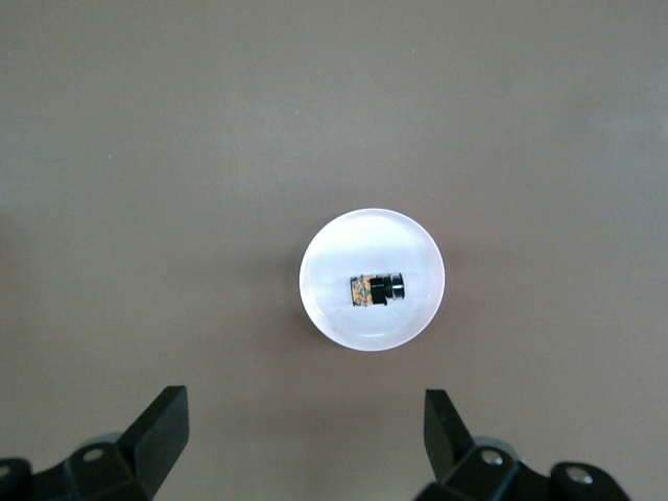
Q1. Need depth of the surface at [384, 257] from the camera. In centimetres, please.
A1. Around 52.4 centimetres

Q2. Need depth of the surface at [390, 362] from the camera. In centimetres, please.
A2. Around 54.9 centimetres

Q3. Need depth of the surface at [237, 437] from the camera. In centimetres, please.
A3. Around 56.0 centimetres

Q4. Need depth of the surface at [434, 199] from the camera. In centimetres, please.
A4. Around 51.8 centimetres

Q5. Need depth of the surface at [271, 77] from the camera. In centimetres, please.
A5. Around 49.2 centimetres

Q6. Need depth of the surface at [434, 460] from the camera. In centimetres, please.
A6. Around 13.3 centimetres

